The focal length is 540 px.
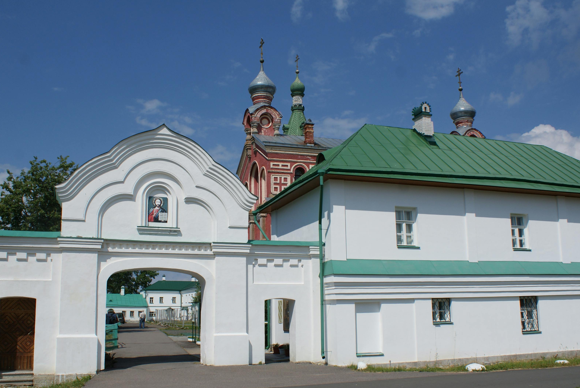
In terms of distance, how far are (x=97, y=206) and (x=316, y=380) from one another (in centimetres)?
695

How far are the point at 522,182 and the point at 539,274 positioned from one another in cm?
304

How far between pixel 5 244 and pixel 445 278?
1178 cm

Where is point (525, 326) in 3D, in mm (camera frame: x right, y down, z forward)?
(7325, 4134, 16870)

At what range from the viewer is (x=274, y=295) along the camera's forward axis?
49.8 feet

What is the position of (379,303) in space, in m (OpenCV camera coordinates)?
(2.49, 3.07, 15.04)

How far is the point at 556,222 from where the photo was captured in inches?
727

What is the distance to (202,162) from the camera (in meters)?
15.1

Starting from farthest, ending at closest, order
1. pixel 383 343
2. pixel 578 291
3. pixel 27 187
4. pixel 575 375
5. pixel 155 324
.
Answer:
pixel 155 324 > pixel 27 187 > pixel 578 291 > pixel 383 343 > pixel 575 375

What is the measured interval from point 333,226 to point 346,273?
141cm

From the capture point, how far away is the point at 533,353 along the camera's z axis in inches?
651

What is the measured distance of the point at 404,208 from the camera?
646 inches

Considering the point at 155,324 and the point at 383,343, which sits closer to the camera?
the point at 383,343

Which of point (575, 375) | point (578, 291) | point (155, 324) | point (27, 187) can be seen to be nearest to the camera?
point (575, 375)

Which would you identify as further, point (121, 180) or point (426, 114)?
point (426, 114)

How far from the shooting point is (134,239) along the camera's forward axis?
13940mm

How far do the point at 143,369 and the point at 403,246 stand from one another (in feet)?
26.3

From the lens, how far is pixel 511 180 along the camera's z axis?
17891mm

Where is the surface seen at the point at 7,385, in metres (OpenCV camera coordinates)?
(-6.43, 4.37, 12.09)

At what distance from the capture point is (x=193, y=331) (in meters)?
25.4

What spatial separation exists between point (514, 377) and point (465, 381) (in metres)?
1.51

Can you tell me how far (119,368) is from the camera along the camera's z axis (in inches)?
548

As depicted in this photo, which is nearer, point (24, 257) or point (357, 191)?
point (24, 257)
